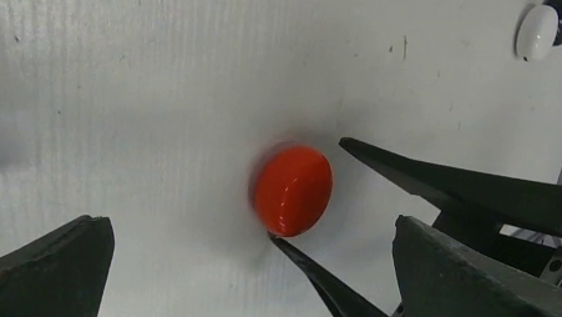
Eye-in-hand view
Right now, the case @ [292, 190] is 102 mm from the gripper tips.
